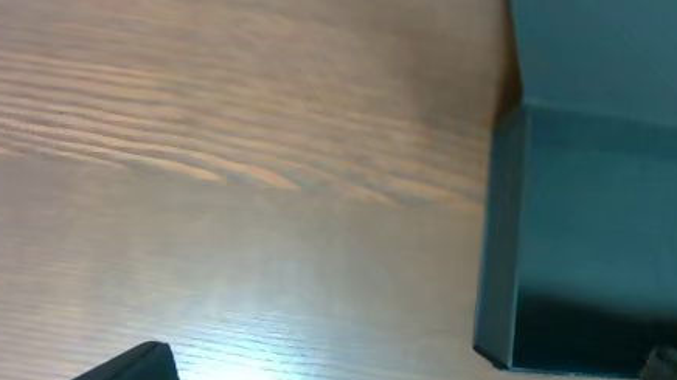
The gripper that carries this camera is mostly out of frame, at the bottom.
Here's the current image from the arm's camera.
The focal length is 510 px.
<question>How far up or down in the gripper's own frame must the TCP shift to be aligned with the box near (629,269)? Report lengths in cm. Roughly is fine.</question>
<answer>down by 17 centimeters</answer>
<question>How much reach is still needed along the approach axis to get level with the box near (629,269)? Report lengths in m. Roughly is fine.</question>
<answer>approx. 0.28 meters</answer>
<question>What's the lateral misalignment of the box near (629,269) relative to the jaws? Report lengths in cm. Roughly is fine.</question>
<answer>right by 19 centimeters</answer>
